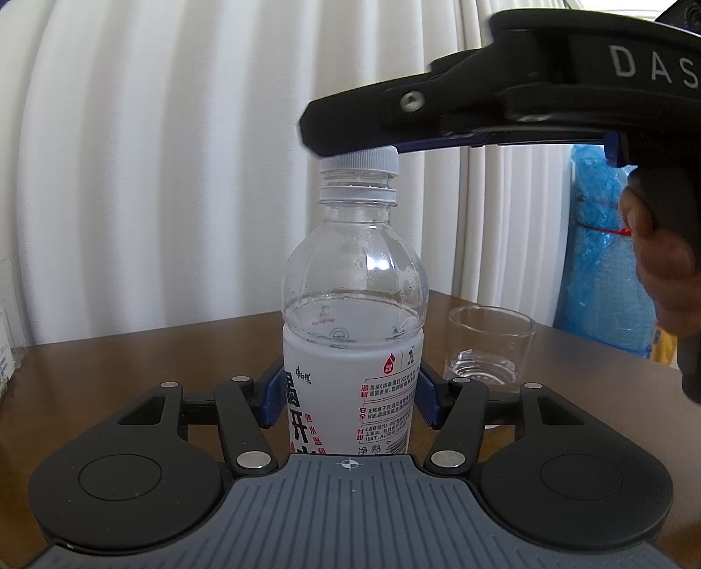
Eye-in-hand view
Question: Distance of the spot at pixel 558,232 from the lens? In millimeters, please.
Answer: 1073 millimeters

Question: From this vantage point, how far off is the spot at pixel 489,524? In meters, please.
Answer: 0.042 meters

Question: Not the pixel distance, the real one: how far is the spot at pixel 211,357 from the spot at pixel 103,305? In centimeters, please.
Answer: 18.1 centimeters

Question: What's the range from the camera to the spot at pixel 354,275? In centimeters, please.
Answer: 11.0 centimeters

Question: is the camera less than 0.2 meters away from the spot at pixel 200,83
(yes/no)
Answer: no

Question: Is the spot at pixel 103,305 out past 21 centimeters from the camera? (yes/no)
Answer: yes

